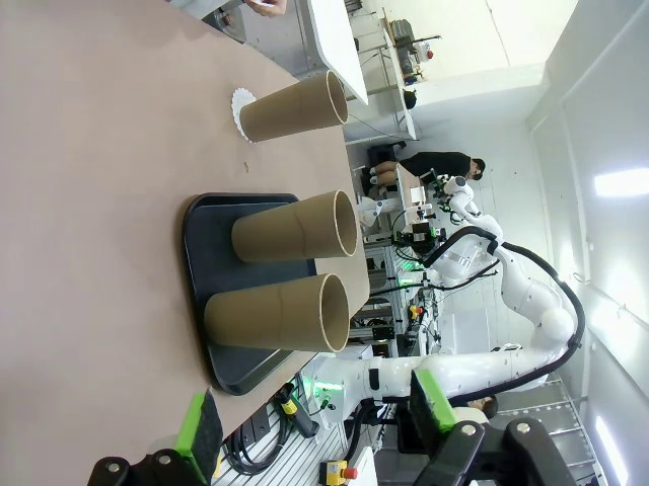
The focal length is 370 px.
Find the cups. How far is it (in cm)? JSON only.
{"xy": [295, 106], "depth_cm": 50.5}
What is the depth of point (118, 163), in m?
0.326
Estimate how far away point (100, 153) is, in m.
0.304
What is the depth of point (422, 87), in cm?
336.6
